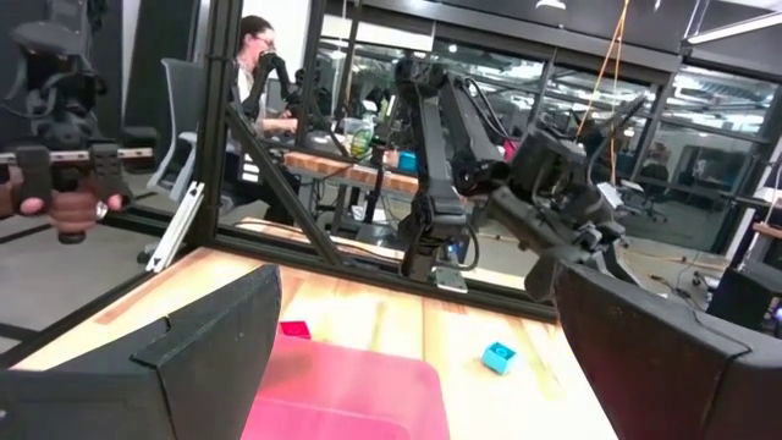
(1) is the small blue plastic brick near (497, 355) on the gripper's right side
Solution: Yes
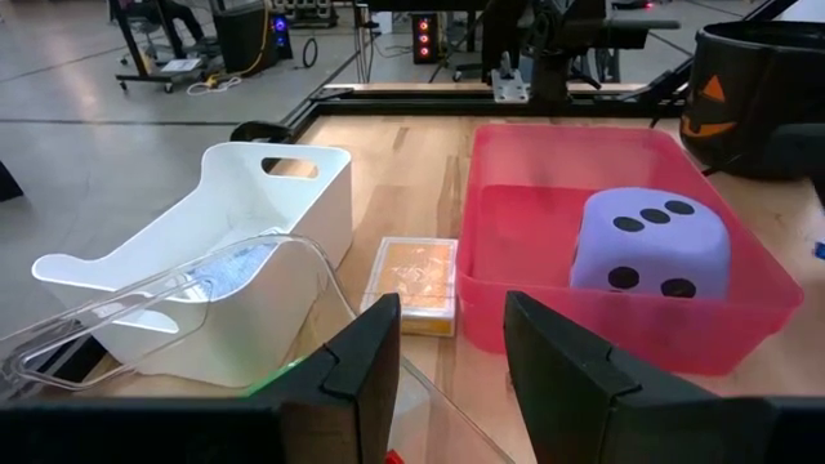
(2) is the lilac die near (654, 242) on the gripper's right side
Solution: Yes
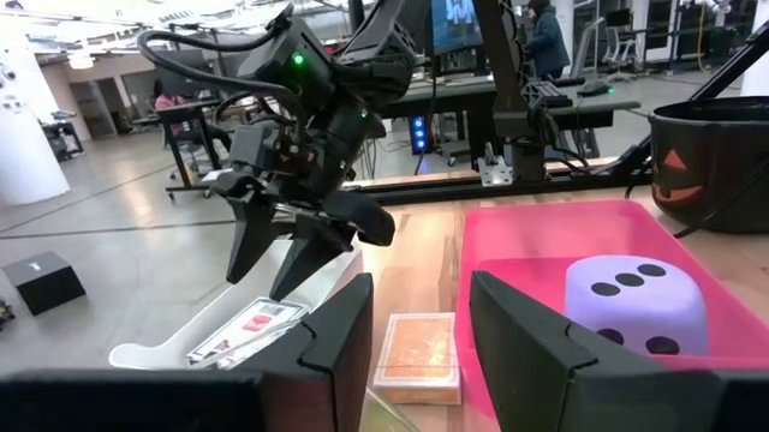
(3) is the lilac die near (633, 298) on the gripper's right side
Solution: Yes
